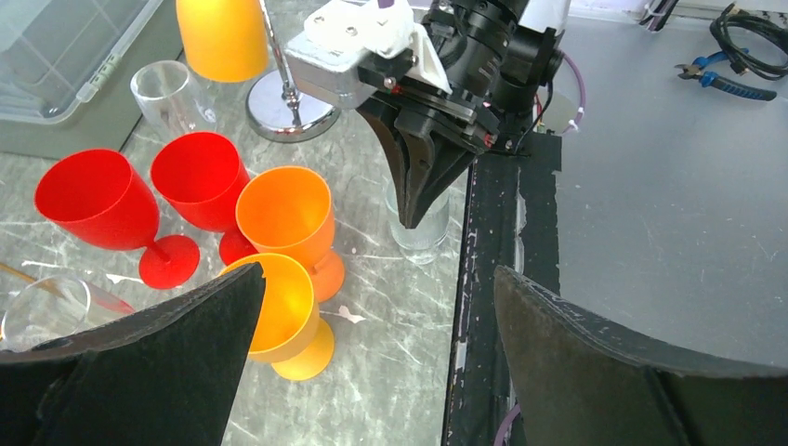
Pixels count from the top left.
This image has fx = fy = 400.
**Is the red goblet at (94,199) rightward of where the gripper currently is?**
No

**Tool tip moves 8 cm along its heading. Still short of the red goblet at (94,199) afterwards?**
Yes

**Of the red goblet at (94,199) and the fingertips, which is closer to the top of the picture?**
The red goblet at (94,199)

